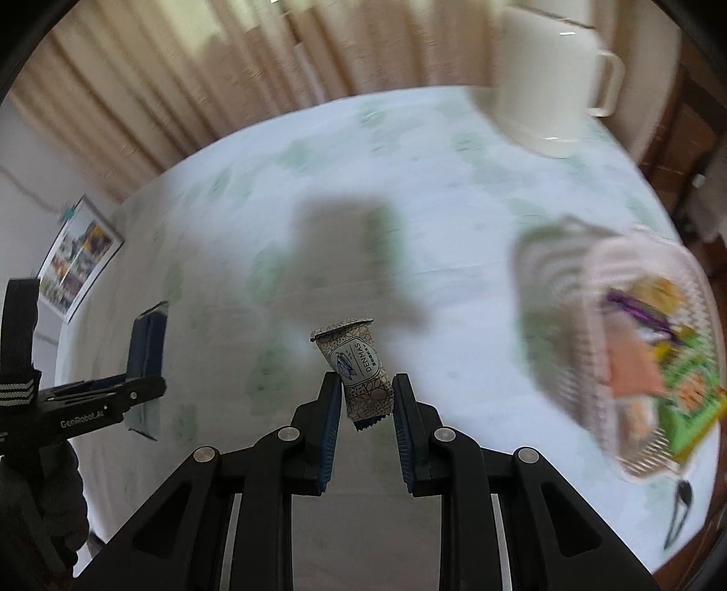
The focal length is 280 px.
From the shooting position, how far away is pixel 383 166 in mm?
290

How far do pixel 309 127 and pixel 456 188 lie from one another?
24.0cm

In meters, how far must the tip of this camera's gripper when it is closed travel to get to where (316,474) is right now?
0.065

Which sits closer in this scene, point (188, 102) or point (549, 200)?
point (549, 200)

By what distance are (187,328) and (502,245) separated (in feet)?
1.109

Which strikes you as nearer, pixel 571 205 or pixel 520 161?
pixel 571 205

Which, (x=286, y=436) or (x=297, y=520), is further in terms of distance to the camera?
(x=297, y=520)

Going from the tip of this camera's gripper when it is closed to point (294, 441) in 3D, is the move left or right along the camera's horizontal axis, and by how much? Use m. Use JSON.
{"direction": "left", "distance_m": 0.022}

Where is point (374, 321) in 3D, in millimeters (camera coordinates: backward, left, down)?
(-228, -8, 11)

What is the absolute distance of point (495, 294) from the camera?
213 mm

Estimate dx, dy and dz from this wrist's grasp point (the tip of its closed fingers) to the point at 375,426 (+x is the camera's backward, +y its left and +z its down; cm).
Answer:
(-6.7, -0.8, 5.3)

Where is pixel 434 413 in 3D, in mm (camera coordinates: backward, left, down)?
(-90, -24, 36)

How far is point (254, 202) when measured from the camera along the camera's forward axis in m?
0.318

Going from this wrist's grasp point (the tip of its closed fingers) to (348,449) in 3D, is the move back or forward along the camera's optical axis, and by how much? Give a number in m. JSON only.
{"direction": "forward", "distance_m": 0.065}

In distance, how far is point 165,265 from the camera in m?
0.324

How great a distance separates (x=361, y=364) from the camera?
0.119 m

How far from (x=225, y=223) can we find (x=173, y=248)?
10.2cm

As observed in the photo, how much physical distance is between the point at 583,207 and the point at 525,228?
0.300ft

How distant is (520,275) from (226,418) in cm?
29.4

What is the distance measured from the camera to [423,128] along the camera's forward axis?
30.4 cm

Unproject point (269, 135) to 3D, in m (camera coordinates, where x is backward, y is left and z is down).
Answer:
(-0.350, 0.144, -0.261)

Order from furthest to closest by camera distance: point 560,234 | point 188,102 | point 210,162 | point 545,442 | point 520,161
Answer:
point 188,102
point 210,162
point 520,161
point 560,234
point 545,442

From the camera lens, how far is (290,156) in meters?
0.338

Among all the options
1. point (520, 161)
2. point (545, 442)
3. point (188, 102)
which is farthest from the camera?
point (188, 102)

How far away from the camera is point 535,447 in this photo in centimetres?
16.2

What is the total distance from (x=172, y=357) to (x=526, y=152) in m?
0.485

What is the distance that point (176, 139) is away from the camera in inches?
27.06
